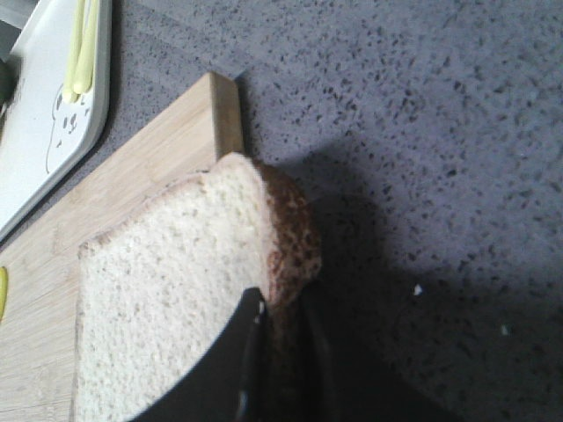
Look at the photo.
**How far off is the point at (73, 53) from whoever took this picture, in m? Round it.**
Estimated at 0.37m.

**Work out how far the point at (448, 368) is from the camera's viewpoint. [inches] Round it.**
It's about 4in away.

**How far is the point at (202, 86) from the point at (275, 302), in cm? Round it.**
Looks like 13cm.

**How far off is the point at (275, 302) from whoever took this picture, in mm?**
About 101mm.

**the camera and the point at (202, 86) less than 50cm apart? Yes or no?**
Yes.

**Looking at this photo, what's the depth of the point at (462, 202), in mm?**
Somewhere near 121mm.

